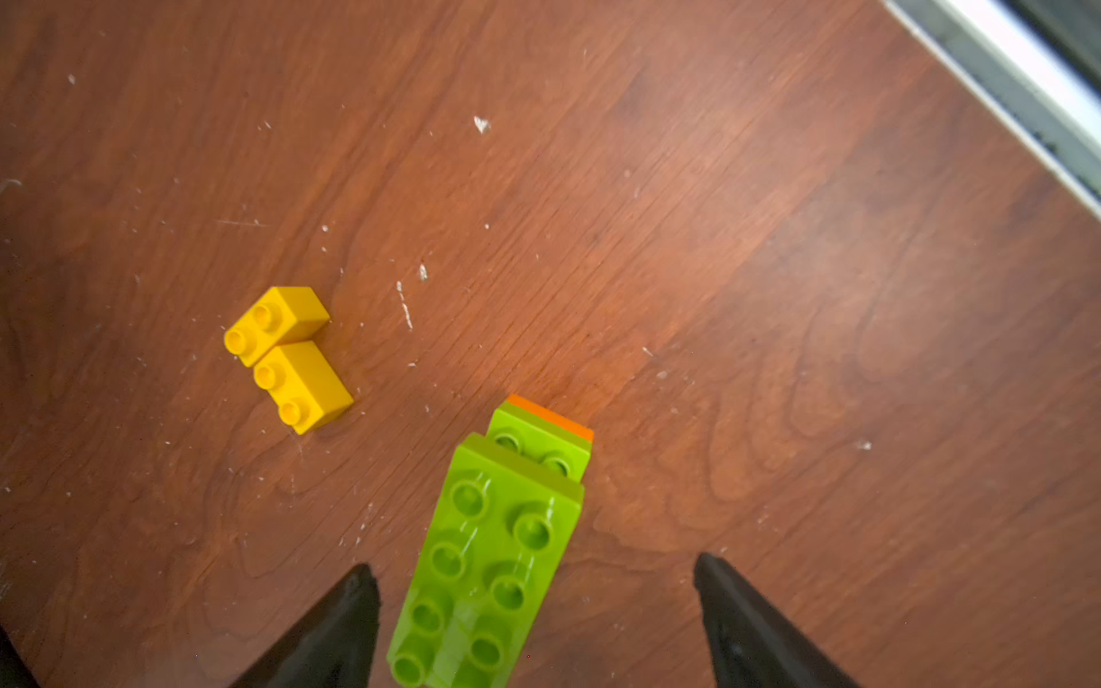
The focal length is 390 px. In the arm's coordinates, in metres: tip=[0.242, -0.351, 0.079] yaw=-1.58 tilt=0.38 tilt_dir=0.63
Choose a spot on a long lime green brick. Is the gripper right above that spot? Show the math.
Long lime green brick: pixel (506, 517)
Going straight down, the gripper lands at: (543, 569)
Gap right in the image ~ -0.010 m
Gap up in the image ~ 0.011 m
Image right, in the arm's axes = (cos(yaw), sin(yaw)) = (cos(-1.58), sin(-1.58)) = (-0.009, -1.000)
Image up, in the arm's axes = (-sin(yaw), cos(yaw)) = (1.000, -0.009)
Move = gap right * image right + gap up * image up = -0.010 * (-0.009, -1.000) + 0.011 * (1.000, -0.009) = (0.011, 0.010) m
Goal = tip + move = (0.242, -0.351) + (0.011, 0.010) = (0.253, -0.341) m
Distance to move = sqrt(0.011**2 + 0.010**2) = 0.015 m
Lined up (within 0.02 m)? 0.015 < 0.02, so yes
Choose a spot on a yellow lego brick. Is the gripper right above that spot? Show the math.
Yellow lego brick: pixel (288, 313)
Going straight down, the gripper lands at: (543, 569)
Gap right in the image ~ -0.114 m
Gap up in the image ~ 0.056 m
Image right, in the arm's axes = (cos(yaw), sin(yaw)) = (cos(-1.58), sin(-1.58)) = (-0.009, -1.000)
Image up, in the arm's axes = (-sin(yaw), cos(yaw)) = (1.000, -0.009)
Move = gap right * image right + gap up * image up = -0.114 * (-0.009, -1.000) + 0.056 * (1.000, -0.009) = (0.057, 0.113) m
Goal = tip + move = (0.242, -0.351) + (0.057, 0.113) = (0.299, -0.238) m
Distance to move = sqrt(0.057**2 + 0.113**2) = 0.127 m
Lined up (within 0.02 m)? 0.127 >= 0.02, so no
